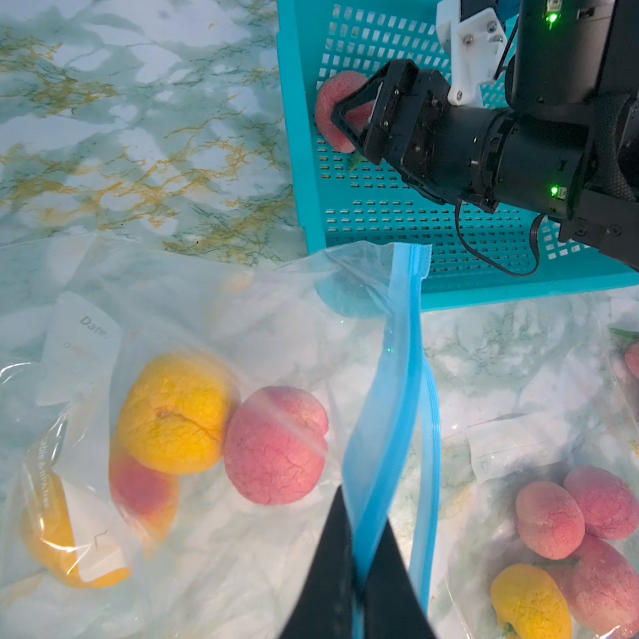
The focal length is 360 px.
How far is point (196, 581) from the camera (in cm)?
26.7
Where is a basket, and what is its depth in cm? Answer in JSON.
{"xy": [356, 203], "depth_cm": 38.1}
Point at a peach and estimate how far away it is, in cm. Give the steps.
Location: (551, 522)
Opposite edges: (524, 541), (572, 497)
Apparent size = √((572 - 524)² + (541 - 497)²) = 65 px
Actual size ≈ 6.1 cm
Depth = focal length · actual size / apparent size = 360 · 6.1 / 65 = 33.8 cm
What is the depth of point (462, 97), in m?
0.25
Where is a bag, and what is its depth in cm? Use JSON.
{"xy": [203, 531], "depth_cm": 27.4}
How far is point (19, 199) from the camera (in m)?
0.28
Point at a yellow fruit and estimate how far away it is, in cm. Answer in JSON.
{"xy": [526, 597], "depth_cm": 31.3}
